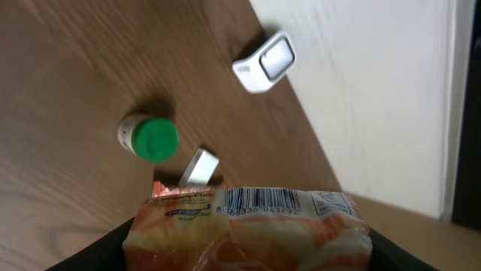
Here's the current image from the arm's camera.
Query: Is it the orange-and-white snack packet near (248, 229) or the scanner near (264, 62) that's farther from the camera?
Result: The scanner.
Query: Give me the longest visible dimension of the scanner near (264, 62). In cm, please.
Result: About 13.9 centimetres.
